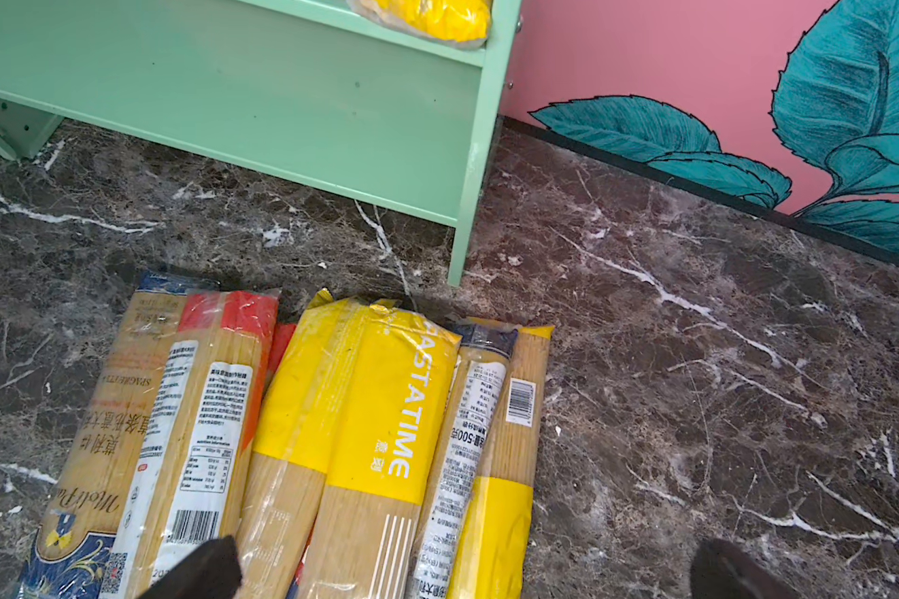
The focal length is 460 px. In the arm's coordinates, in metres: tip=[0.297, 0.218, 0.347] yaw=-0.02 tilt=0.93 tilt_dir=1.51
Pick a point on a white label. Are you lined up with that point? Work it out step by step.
White label: at (424, 598)
Spot straight below the gripper: (436, 551)
Offset right in the picture: about -0.007 m
Offset up in the picture: about -0.029 m
Picture right, in the arm's axes = (cos(yaw), sin(yaw)) = (cos(-0.02), sin(-0.02)) = (1.000, -0.020)
Picture up, in the arm's axes = (-sin(yaw), cos(yaw)) = (0.020, 1.000)
Move = offset right * picture right + offset up * picture up = -0.007 * (1.000, -0.020) + (-0.029) * (0.020, 1.000) = (-0.008, -0.029) m
New position = tip + move = (0.297, 0.218) + (-0.008, -0.029) = (0.289, 0.189) m
Length of the move = sqrt((-0.008)^2 + (-0.029)^2) = 0.030 m
Lined up (within 0.02 m)? 0.030 >= 0.02, so no
